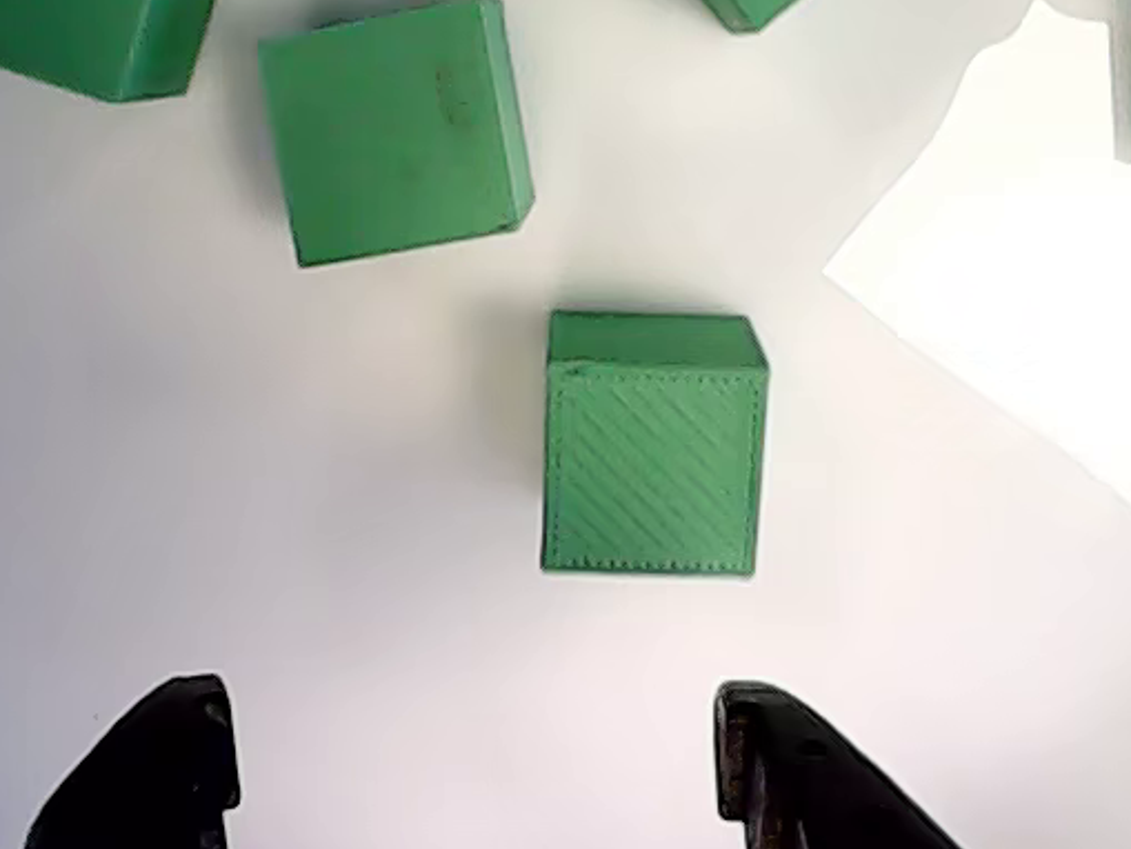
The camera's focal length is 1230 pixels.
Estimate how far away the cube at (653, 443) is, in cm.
12.6
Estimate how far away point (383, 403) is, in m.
0.141
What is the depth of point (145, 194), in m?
0.133
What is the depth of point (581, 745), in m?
0.153
